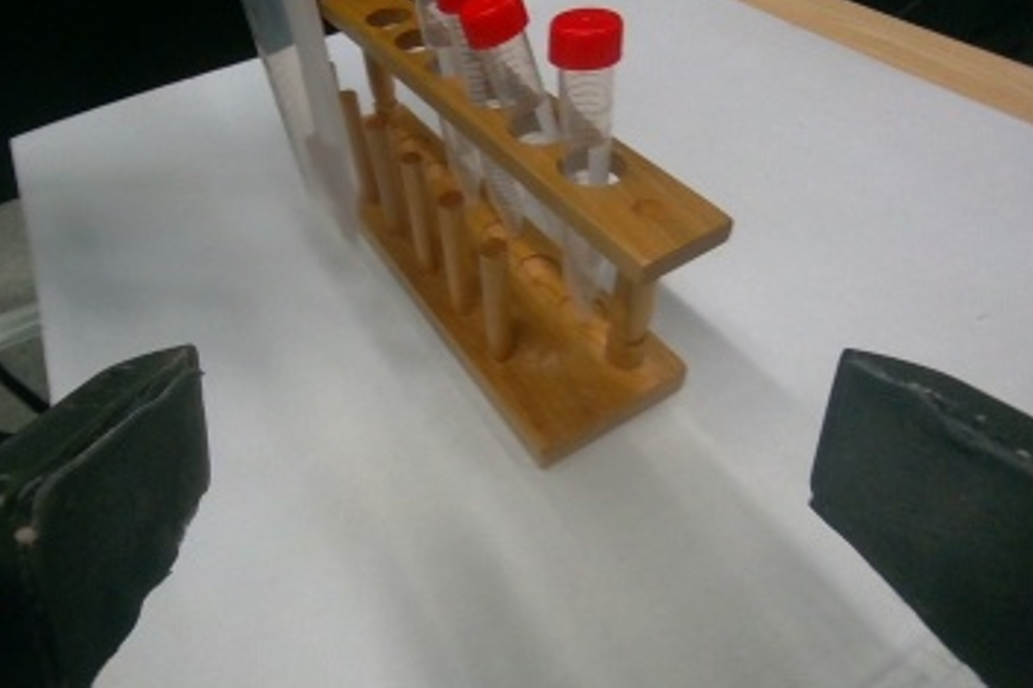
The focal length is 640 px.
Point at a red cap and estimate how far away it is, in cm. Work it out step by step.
Position in the image: (583, 30)
Edges: (551, 39), (621, 39)
Size in pixels = 621 − 551 = 70 px
Real size ≈ 1.9 cm
Distance from the camera = focal length × real size / size in pixels = 640 × 1.9 / 70 = 17.4 cm
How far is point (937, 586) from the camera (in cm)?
7.0
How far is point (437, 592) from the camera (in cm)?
21.0
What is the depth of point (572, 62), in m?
0.182
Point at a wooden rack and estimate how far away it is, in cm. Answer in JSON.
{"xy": [572, 370], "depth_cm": 24.4}
